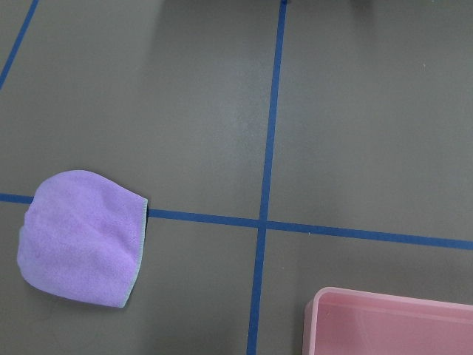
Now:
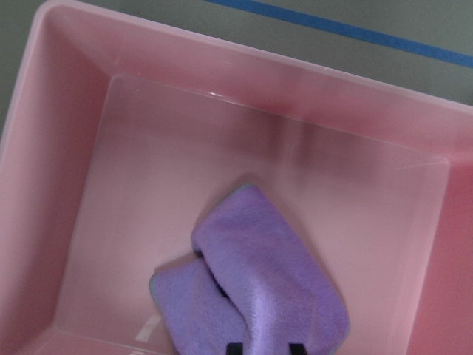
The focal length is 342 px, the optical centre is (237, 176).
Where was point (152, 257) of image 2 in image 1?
out of view
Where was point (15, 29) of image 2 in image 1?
[231, 277]
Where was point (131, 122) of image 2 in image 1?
[329, 341]
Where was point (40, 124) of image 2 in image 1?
out of view
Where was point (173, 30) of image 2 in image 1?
[402, 298]
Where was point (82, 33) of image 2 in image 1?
[323, 297]
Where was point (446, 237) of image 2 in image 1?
out of view
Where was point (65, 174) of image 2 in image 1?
out of view
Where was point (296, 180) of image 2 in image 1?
out of view
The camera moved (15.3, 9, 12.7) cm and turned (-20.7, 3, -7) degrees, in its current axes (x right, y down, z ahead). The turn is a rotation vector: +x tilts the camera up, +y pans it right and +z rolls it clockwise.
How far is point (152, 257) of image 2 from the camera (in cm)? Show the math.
In image 1: out of view, so can't triangulate
Depth by eye ≈ 28.7 cm
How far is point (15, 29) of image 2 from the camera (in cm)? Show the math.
In image 1: (231, 277)
Lens distortion: small
With the camera's turn undone = (231, 277) rotated by (20.7, -3, 7) degrees = (209, 148)
Disparity in x = 209 − 15 = 194 px
Pixels from centre = 209 − 237 = -28 px
Depth = (focal length × move right − pixels from centre × move ahead) / disparity = (342 × 15.3 − (-28) × 12.7) / 194 = (5232.6 − (-355.6)) / 194 = 5588.2 / 194 = 28.8 cm
